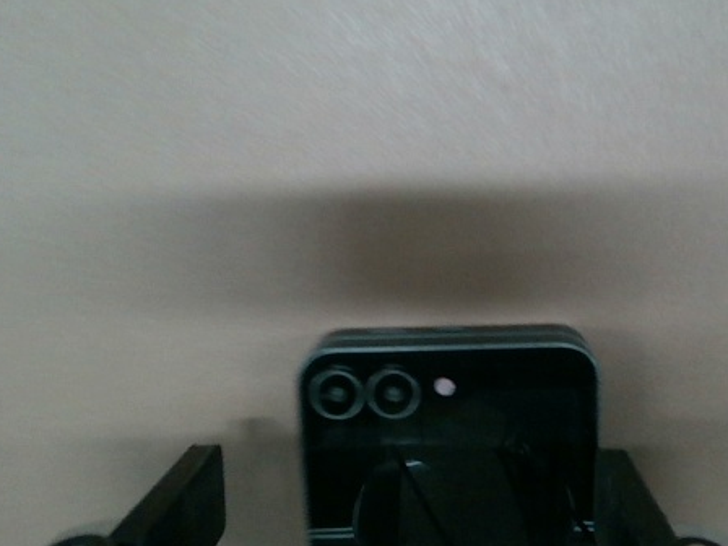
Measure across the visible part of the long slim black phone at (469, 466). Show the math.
Real span ≈ 6.3 cm
Endpoints: (304, 466), (593, 466)
Apparent span = 593 - 304 = 289 px
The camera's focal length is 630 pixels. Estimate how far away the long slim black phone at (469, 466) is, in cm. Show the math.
Distance = focal length × real span / apparent span = 630 × 6.3 / 289 = 13.7 cm
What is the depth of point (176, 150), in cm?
14.9
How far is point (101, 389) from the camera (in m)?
0.159
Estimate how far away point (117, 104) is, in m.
0.148
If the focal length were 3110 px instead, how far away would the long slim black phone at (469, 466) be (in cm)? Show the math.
Distance = focal length × real span / apparent span = 3110 × 6.3 / 289 = 67.8 cm
